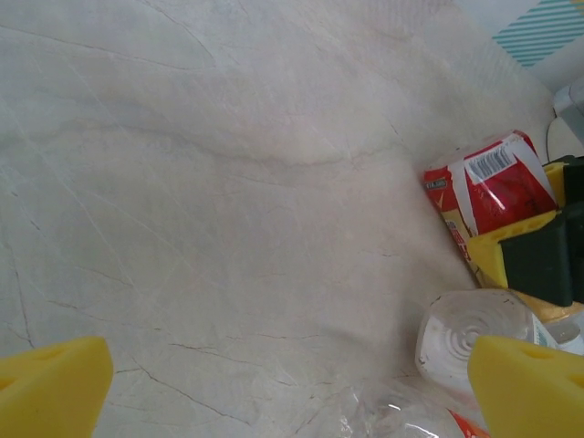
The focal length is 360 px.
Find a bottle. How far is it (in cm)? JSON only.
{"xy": [463, 315], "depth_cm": 21.4}
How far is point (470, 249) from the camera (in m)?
0.267
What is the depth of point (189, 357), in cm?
16.7
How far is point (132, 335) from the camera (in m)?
0.157
